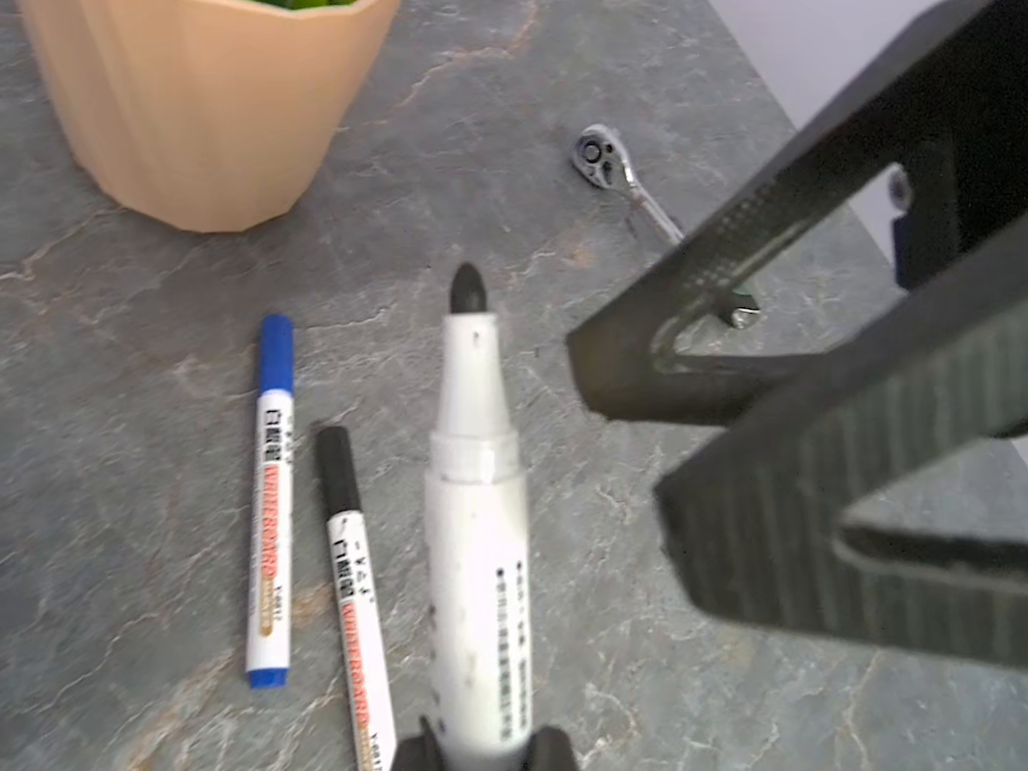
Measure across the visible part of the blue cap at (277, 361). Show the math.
True size ~ 3.1 cm
Edge pixels: (277, 314), (277, 388)
Size in the image = 388 - 314 = 74 px
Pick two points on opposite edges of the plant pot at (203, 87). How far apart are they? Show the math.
True size ~ 11.7 cm
Edge pixels: (25, 25), (388, 25)
Size in the image = 388 - 25 = 363 px
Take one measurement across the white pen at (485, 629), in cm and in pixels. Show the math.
True size ~ 1.2 cm
Edge pixels: (433, 630), (528, 629)
Size in the image = sqrt((528 - 433)**2 + (630 - 629)**2) = 95 px
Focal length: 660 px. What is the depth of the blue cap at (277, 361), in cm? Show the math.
Depth = focal length * true size / size in the image = 660 * 3.1 / 74 = 27.6 cm
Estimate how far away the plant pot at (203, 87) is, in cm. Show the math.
Depth = focal length * true size / size in the image = 660 * 11.7 / 363 = 21.3 cm
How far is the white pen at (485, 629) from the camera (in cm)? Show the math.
Depth = focal length * true size / size in the image = 660 * 1.2 / 95 = 8.3 cm
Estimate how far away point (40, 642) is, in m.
0.213
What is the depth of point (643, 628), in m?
0.304
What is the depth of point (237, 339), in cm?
28.2
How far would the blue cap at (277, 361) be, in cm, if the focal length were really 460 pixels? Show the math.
Depth = focal length * true size / size in the image = 460 * 3.1 / 74 = 19.3 cm
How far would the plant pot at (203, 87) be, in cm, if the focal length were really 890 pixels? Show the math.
Depth = focal length * true size / size in the image = 890 * 11.7 / 363 = 28.7 cm
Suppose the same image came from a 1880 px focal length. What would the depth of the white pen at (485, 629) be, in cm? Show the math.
Depth = focal length * true size / size in the image = 1880 * 1.2 / 95 = 23.7 cm
